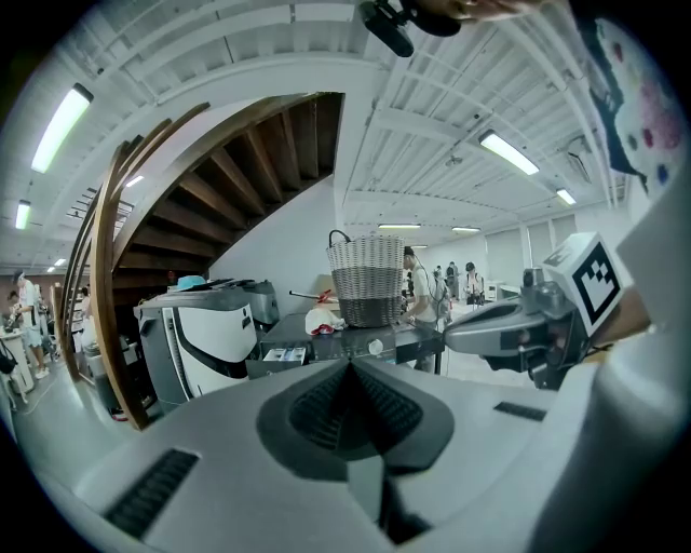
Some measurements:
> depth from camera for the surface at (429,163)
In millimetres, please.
~1874 mm
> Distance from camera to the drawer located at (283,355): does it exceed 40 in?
No
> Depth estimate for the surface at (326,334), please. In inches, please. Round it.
~27 in
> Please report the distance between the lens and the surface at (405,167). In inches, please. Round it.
~80 in
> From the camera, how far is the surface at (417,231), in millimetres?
~4411 mm
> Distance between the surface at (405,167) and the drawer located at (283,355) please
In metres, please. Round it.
~2.64 m
